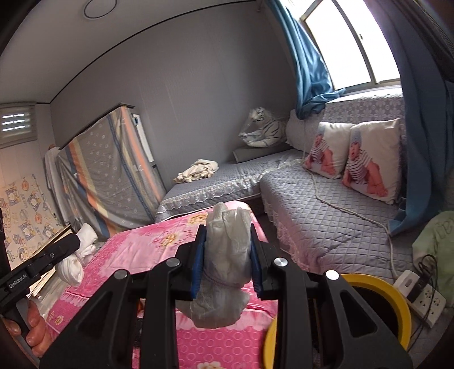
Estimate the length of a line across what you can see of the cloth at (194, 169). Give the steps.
Physical span ≈ 48.0 cm
Edges: (178, 174), (217, 164)
Span in pixels = √((217 − 178)² + (174 − 164)²) = 40 px
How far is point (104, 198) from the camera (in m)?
1.96
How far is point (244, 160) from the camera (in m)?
2.10
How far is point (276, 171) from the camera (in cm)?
133.4
